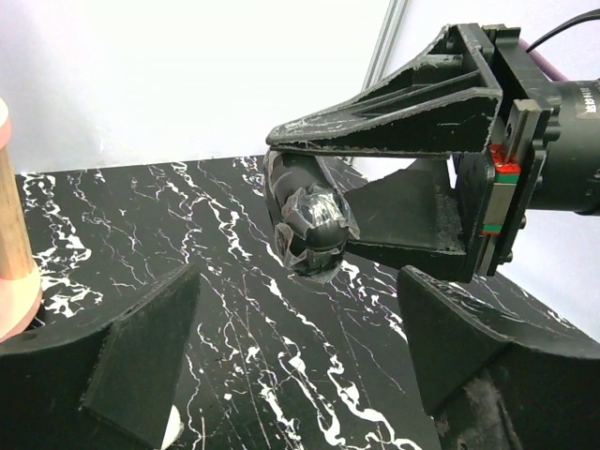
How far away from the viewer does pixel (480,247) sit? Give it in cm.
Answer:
About 14.7 cm from the camera.
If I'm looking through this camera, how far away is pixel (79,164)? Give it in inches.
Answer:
That's 22.4 in.
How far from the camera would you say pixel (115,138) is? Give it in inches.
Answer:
Pixel (115,138) sits about 22.9 in away.
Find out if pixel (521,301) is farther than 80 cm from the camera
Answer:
No
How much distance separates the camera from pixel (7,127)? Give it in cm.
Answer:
Looks like 26.2 cm.
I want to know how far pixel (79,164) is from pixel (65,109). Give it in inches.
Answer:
Roughly 3.5 in.
